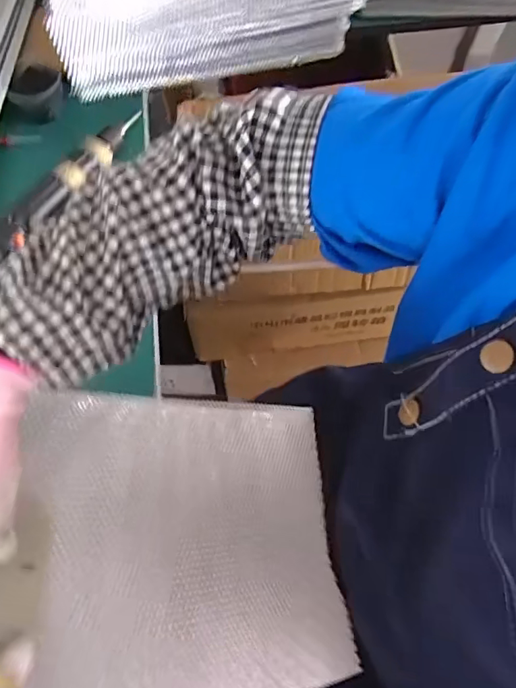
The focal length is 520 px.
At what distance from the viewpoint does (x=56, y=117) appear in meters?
0.602

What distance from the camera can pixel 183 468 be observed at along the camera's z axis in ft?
1.644

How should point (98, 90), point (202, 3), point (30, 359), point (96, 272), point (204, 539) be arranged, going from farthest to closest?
point (98, 90), point (202, 3), point (204, 539), point (96, 272), point (30, 359)

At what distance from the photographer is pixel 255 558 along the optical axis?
504 millimetres

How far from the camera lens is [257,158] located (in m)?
0.310

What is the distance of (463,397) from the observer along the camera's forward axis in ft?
0.861

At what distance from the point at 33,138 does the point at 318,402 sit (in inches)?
17.75

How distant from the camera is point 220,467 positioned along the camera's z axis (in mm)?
517

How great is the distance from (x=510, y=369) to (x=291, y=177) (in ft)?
0.523

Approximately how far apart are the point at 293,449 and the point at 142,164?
0.341 meters

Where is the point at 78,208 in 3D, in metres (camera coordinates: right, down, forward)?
(-0.108, -0.082, 0.308)

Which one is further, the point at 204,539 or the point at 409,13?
the point at 409,13

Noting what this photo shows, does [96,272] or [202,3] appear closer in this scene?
[96,272]

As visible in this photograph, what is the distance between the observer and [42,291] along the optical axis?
0.942 feet

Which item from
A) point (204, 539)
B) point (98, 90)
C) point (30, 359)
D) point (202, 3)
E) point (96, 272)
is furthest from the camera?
point (98, 90)

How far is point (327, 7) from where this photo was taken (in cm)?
57.8

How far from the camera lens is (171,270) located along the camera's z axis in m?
0.325

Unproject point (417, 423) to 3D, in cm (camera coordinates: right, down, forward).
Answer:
(8.9, 4.5, 29.4)

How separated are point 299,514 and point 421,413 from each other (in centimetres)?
28.0

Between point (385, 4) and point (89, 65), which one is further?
point (385, 4)

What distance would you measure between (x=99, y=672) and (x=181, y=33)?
2.023 feet

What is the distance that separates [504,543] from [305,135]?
9.25 inches

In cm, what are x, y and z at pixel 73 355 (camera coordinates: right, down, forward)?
(-10.4, 0.6, 29.2)
